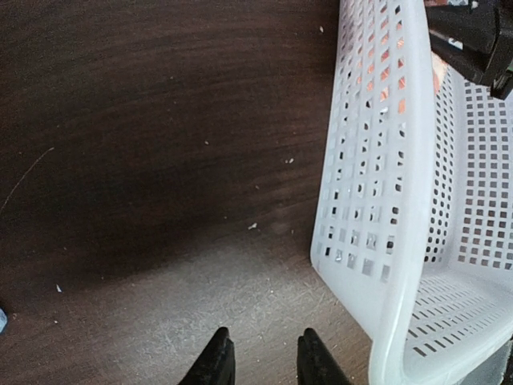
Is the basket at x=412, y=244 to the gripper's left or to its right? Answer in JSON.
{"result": "right"}
